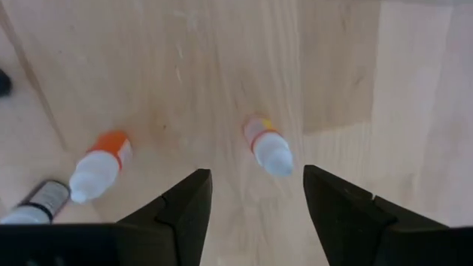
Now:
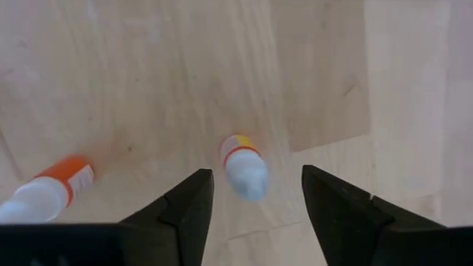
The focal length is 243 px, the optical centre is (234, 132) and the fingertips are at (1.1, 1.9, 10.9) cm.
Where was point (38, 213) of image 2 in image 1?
[100, 182]
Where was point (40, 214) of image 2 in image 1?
[101, 183]
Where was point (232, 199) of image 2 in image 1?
[250, 171]
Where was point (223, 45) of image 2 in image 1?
[253, 37]
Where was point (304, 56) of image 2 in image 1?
[323, 51]
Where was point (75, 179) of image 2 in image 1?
[121, 152]
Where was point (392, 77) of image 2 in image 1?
[395, 73]
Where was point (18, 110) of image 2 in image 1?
[64, 87]
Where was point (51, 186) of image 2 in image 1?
[107, 159]
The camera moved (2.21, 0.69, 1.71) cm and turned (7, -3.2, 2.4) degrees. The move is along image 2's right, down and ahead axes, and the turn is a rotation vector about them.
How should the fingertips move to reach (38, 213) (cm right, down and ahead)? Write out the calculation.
Same point in image 1: (100, 182)
Lens distortion: small
Corrected for the turn = (100, 182) rotated by (-7, 3.2, -2.4) degrees = (116, 217)
Parallax in x = 116 - 38 = 78 px
Pixels from centre = 116 - 234 = -118 px
Depth = (focal length * move right - pixels from centre * move ahead) / parallax = (243 * 2.21 - (-118) * 1.71) / 78 = (537.03 - (-201.78)) / 78 = 738.81 / 78 = 9.5 cm
Right of the camera = (x - centre x) * depth / focal length = (38 - 234) * 9.5 / 243 = -7.7 cm
Down from the camera = (y - centre y) * depth / focal length = (213 - 132) * 9.5 / 243 = 3.2 cm
From the fingertips = (right, down, depth) - fingertips = (-7.7, 3.2, 9.5) - (1.1, 1.9, 10.9) = (-8.8, 1.3, -1.4) cm
Would the fingertips close on that exact spot? no
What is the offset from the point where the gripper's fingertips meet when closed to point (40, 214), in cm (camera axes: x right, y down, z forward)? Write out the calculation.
Same point in image 1: (101, 183)
Lens distortion: small
Corrected for the turn = (101, 183) rotated by (-7, 3.2, -2.4) degrees = (117, 218)
Parallax in x = 117 - 40 = 77 px
Pixels from centre = 117 - 234 = -117 px
Depth = (focal length * move right - pixels from centre * move ahead) / parallax = (243 * 2.21 - (-117) * 1.71) / 77 = (537.03 - (-200.07)) / 77 = 737.1 / 77 = 9.6 cm
Right of the camera ~ -7.8 cm
Down from the camera ~ 3.3 cm
From the fingertips = (right, down, depth) - fingertips = (-7.8, 3.3, 9.6) - (1.1, 1.9, 10.9) = (-8.9, 1.4, -1.3) cm
Would the fingertips close on that exact spot? no
